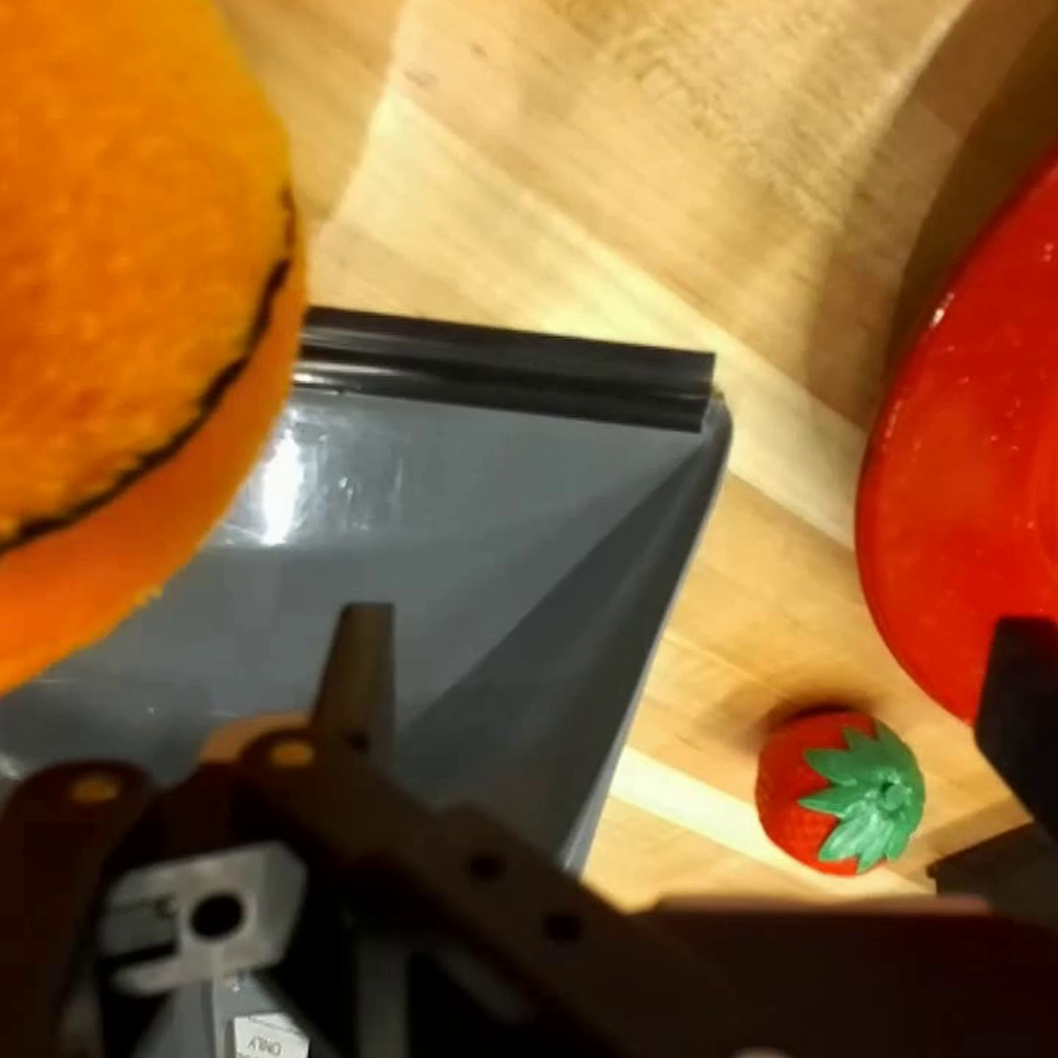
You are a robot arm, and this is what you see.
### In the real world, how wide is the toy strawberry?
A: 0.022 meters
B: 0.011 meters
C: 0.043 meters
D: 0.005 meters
C

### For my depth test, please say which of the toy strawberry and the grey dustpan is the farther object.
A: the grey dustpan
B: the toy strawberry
B

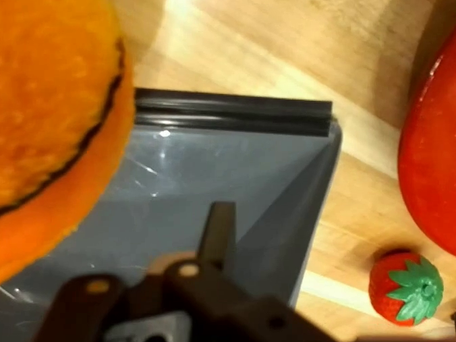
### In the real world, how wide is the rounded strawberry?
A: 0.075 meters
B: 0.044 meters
B

